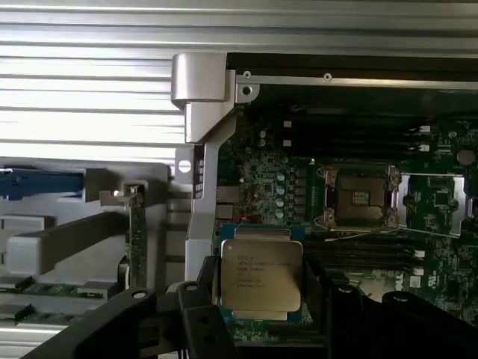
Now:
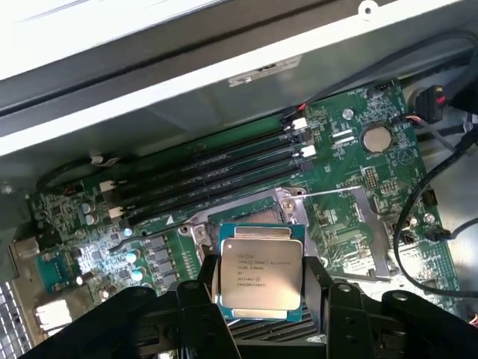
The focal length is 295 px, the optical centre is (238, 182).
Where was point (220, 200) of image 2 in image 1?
[351, 161]
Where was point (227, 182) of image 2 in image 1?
[359, 150]
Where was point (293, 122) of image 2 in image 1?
[421, 126]
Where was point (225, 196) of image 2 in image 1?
[355, 159]
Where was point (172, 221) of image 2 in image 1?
[313, 163]
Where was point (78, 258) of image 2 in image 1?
[240, 166]
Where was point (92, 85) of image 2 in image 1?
[432, 72]
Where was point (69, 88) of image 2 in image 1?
[423, 70]
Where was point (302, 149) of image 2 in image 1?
[420, 146]
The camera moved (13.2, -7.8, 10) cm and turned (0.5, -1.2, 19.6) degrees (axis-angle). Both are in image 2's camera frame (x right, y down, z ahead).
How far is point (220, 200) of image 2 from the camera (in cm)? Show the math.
Match in image 1: (351, 161)
Lens distortion: small
Without the rotation = (351, 161) rotated by (-0.5, 1.2, -19.6) degrees = (345, 125)
Disparity in x = 345 - 220 = 125 px
Pixels from centre = 345 - 238 = 107 px
Depth = (focal length * move right - pixels from centre * move ahead) / disparity = (295 * 13.2 - 107 * 10) / 125 = (3894 - 1070) / 125 = 2824 / 125 = 22.6 cm
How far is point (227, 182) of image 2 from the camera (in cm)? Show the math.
Match in image 1: (359, 150)
Lens distortion: small
Without the rotation = (359, 150) rotated by (-0.5, 1.2, -19.6) degrees = (348, 112)
Disparity in x = 348 - 227 = 121 px
Pixels from centre = 348 - 238 = 110 px
Depth = (focal length * move right - pixels from centre * move ahead) / disparity = (295 * 13.2 - 110 * 10) / 121 = (3894 - 1100) / 121 = 2794 / 121 = 23.1 cm
